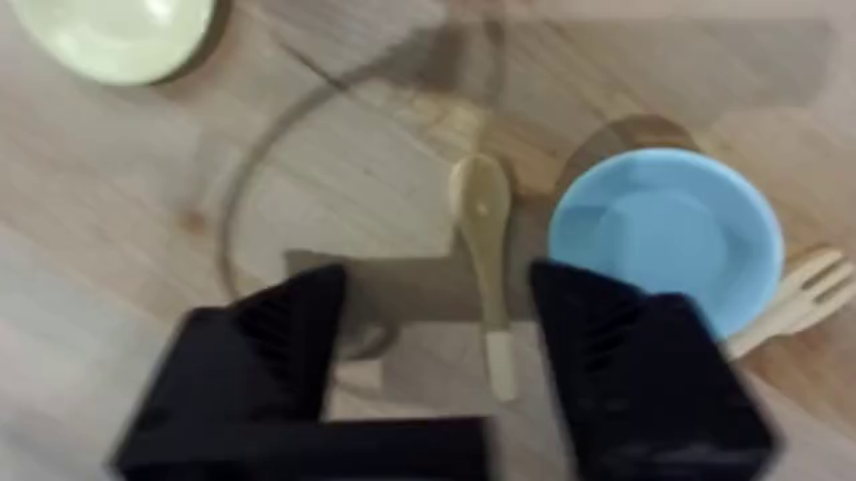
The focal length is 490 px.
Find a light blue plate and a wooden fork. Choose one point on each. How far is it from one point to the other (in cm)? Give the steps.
Light blue plate: pixel (664, 222), depth ≈ 19.1 cm
Wooden fork: pixel (816, 291), depth ≈ 19.7 cm
Gap across the image ≈ 7.0 cm
Depth gap = 19.7 − 19.1 = 0.6 cm
Straight-line distance = √(gap across the image² + depth gap²) = √(7.0² + 0.6²) = 7.0 cm
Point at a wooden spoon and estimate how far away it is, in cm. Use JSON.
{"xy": [479, 191], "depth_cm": 19.7}
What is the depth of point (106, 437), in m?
0.247
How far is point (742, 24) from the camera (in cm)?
17.5
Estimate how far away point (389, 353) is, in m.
0.223
